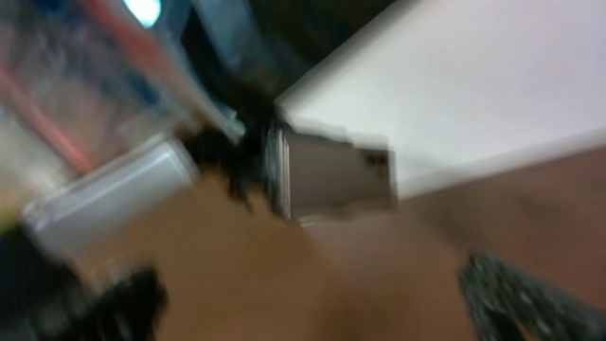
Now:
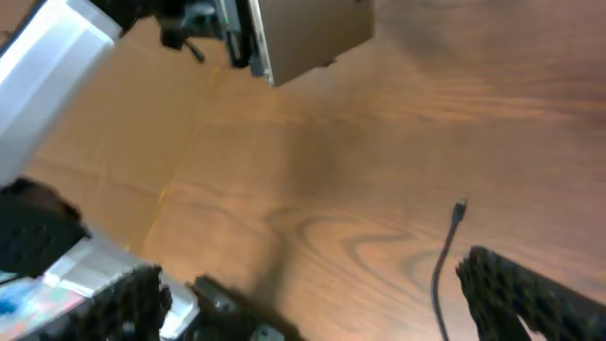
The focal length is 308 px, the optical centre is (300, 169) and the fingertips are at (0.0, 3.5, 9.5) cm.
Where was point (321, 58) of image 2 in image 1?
[335, 199]
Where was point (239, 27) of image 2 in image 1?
[274, 177]
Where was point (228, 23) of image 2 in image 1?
[270, 177]
